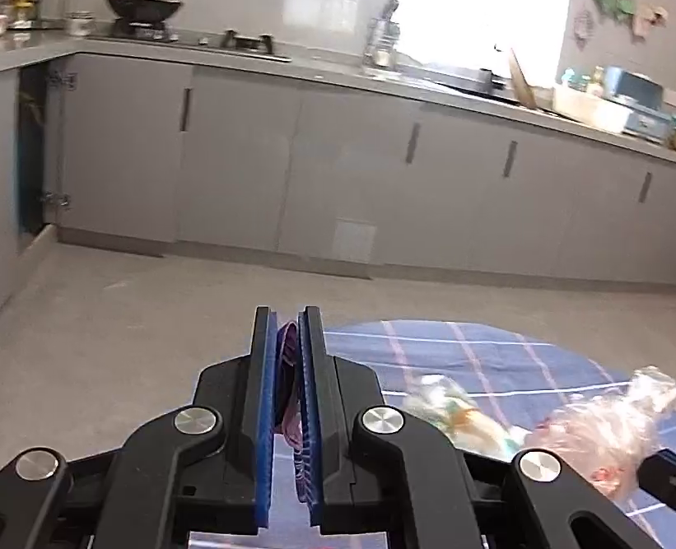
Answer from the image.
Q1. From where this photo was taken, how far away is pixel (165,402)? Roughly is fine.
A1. 4 feet.

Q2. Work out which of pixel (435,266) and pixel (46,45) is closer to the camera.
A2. Pixel (46,45).

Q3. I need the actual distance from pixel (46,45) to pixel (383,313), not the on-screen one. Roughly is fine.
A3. 5 feet.

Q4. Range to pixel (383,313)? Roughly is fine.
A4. 6 feet.

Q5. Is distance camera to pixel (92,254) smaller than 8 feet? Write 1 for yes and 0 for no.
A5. 1

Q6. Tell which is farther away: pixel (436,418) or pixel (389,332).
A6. Pixel (389,332).

